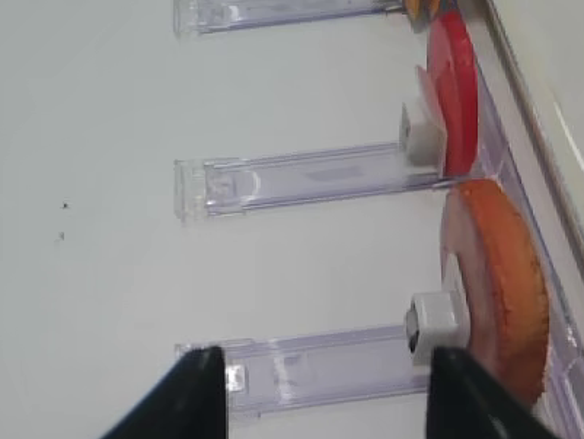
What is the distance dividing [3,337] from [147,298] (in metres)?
0.07

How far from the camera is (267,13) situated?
0.48 meters

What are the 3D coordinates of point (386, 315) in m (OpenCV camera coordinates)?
(0.046, 0.047, 0.344)

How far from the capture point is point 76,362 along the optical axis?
0.34 meters

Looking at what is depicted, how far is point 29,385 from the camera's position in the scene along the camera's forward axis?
33.9 cm

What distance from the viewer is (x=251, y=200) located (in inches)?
15.37

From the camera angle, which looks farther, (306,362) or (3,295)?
(3,295)

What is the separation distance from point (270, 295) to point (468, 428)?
26.7 centimetres

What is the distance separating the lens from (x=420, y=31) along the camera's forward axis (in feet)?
1.49

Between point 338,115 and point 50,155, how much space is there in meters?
0.17

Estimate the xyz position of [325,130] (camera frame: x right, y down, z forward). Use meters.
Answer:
(0.020, -0.052, 0.415)

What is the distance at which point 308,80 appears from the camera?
43.8 cm

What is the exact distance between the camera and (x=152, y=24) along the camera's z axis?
480mm

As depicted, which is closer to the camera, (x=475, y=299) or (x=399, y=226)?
(x=475, y=299)

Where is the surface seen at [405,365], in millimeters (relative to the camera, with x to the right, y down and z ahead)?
(52, 67, 328)

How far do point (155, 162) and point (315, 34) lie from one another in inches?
5.41

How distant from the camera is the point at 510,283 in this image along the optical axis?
0.25 m

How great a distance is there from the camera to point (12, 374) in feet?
1.13

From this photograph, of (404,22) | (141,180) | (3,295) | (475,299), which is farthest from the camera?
(404,22)

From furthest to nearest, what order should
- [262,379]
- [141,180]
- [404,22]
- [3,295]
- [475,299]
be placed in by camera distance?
1. [404,22]
2. [141,180]
3. [3,295]
4. [262,379]
5. [475,299]

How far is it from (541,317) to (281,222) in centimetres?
16.8

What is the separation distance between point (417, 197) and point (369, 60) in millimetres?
108
